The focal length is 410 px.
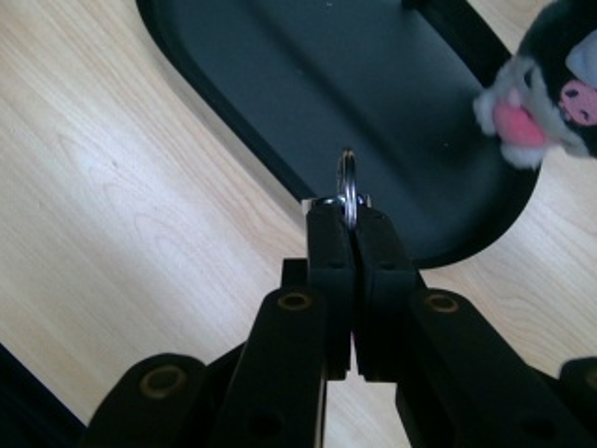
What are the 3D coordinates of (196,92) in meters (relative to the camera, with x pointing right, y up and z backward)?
(-0.069, 0.089, -0.277)

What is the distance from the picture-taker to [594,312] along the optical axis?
27.8 centimetres

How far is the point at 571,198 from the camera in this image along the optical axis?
0.894 feet

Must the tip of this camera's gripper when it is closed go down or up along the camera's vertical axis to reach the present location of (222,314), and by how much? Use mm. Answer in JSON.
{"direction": "down", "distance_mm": 58}

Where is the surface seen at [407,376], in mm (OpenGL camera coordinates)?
(20, -28, -74)

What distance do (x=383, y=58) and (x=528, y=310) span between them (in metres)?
0.202

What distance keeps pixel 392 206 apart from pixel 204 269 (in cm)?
13.9

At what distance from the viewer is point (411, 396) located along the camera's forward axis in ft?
0.237

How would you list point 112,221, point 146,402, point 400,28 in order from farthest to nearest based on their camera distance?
point 112,221 > point 400,28 > point 146,402

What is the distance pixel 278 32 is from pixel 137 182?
0.140m

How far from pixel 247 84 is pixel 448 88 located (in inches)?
5.31

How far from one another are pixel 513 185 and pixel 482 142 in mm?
36

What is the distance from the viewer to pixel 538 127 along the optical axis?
0.200m

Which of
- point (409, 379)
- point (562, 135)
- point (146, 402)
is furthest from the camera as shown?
point (562, 135)

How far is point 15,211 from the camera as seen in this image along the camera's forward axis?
0.290 m

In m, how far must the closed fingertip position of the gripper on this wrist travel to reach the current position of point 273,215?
0.173

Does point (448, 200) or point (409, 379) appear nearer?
point (409, 379)

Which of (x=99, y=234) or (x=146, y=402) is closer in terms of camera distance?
(x=146, y=402)

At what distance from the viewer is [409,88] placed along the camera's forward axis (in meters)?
0.269

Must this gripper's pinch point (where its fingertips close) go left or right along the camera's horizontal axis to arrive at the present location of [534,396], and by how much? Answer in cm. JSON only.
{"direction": "right", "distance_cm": 1.8}

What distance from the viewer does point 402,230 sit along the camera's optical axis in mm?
278

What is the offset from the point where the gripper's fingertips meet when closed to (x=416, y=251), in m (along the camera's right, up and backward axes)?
(0.070, -0.012, -0.166)

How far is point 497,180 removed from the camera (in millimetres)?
270

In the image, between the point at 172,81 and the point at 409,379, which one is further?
the point at 172,81

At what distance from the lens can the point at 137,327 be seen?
0.293 m

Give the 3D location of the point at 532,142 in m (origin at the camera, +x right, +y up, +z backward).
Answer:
(0.126, 0.044, -0.213)

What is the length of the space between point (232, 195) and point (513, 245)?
0.652 feet
